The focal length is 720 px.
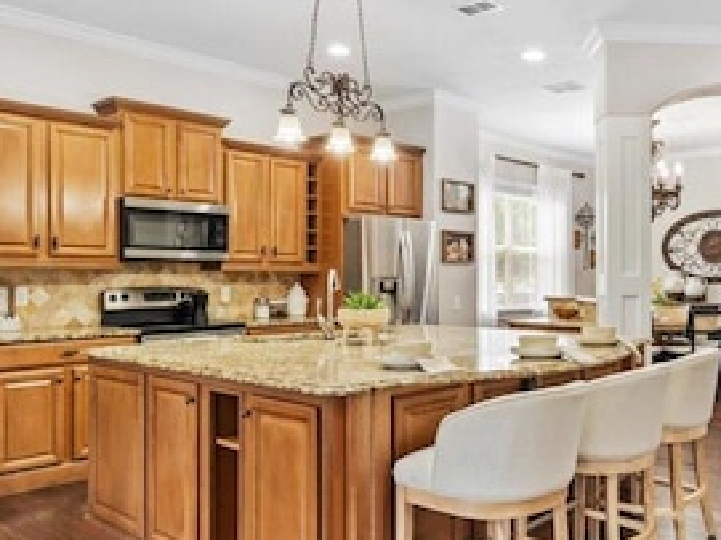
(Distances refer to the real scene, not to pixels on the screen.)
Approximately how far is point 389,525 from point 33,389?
9.44 ft

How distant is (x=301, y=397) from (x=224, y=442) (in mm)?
558

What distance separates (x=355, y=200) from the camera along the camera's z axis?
20.3 feet

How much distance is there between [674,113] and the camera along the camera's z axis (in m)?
6.90

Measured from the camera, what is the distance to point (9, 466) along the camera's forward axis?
178 inches

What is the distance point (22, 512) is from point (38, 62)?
290 centimetres

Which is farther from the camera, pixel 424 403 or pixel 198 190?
pixel 198 190

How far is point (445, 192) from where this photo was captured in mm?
6773

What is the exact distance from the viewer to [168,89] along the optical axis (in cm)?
591

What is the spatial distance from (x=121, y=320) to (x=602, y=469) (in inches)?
155

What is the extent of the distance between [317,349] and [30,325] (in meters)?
2.75

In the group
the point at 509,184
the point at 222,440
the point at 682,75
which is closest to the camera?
the point at 222,440

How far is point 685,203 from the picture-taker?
8.92 m

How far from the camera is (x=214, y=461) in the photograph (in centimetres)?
295

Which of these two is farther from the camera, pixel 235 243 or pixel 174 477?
pixel 235 243

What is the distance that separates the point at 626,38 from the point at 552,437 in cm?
344

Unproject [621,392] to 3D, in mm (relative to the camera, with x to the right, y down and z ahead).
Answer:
(948, 444, 2449)

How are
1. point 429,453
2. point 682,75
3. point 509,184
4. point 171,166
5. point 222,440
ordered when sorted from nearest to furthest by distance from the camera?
point 429,453 → point 222,440 → point 682,75 → point 171,166 → point 509,184

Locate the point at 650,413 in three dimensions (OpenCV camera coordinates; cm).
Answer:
(109, 54, 252)

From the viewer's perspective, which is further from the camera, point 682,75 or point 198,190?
point 198,190

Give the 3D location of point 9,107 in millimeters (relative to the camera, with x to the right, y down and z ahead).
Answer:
(-2043, -986, 4901)

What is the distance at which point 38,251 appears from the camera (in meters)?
5.01

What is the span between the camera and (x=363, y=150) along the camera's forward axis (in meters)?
6.25
